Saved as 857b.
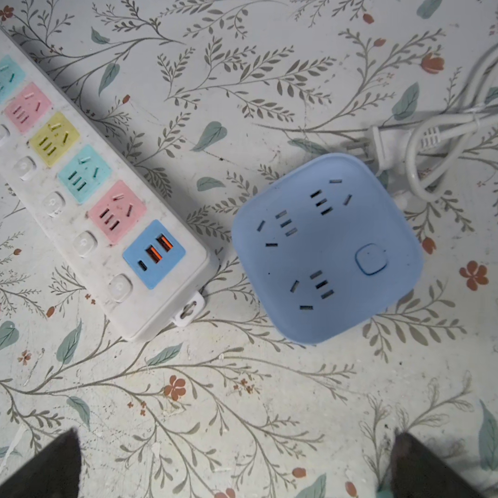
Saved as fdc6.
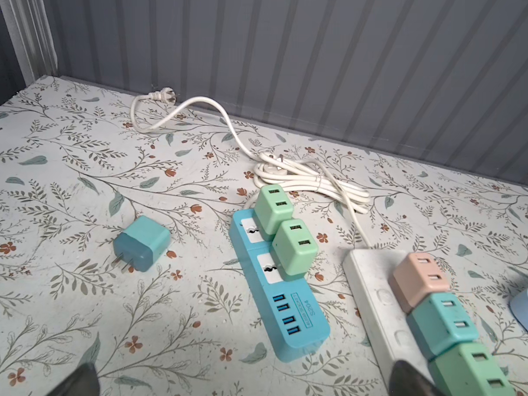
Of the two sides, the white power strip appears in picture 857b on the left.
